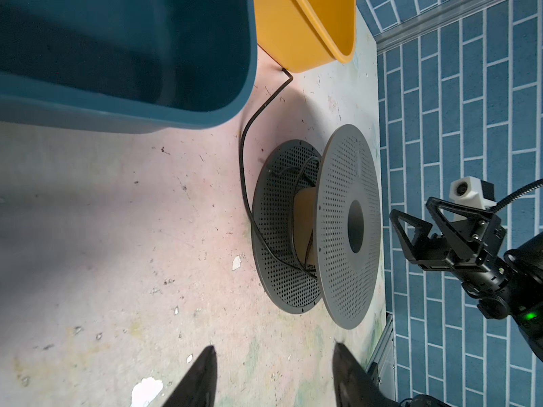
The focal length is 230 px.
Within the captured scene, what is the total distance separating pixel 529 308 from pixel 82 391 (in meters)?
0.483

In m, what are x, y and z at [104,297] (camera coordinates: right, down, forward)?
(-0.091, 0.048, 0.122)

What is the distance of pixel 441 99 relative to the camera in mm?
592

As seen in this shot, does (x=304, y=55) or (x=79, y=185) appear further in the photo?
(x=304, y=55)

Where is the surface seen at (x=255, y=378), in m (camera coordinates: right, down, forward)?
(-0.015, 0.156, 0.207)

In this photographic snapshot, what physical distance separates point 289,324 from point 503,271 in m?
0.302

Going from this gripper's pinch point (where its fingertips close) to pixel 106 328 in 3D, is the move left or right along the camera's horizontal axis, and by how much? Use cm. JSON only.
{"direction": "left", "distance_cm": 9.1}

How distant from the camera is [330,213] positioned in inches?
7.66

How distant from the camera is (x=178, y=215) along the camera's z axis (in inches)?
6.26

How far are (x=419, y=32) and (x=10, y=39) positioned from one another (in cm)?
77.6

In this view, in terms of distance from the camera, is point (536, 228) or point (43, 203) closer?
point (43, 203)

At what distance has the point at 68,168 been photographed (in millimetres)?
116

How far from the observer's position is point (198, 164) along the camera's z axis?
0.571ft

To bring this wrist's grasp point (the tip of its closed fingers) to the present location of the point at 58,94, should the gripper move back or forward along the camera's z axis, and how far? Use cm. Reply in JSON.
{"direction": "back", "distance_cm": 2.6}

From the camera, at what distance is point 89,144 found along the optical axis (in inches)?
4.85

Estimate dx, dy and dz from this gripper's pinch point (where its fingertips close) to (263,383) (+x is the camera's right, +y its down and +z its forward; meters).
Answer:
(-0.007, 0.110, 0.126)

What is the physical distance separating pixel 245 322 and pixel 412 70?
28.45 inches

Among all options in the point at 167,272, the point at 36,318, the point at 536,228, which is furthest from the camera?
the point at 536,228

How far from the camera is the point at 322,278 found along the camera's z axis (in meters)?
0.178

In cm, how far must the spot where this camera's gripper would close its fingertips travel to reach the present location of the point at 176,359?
9.7

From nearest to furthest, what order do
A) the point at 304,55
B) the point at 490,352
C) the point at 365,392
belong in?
the point at 365,392 → the point at 304,55 → the point at 490,352

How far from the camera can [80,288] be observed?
0.376 ft

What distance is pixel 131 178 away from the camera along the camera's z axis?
0.452 ft

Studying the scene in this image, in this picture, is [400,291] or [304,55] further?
[400,291]

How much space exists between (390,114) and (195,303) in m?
0.705

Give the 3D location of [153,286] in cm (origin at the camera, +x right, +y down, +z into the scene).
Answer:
(-7.5, 5.0, 14.2)

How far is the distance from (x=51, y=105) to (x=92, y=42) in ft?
0.291
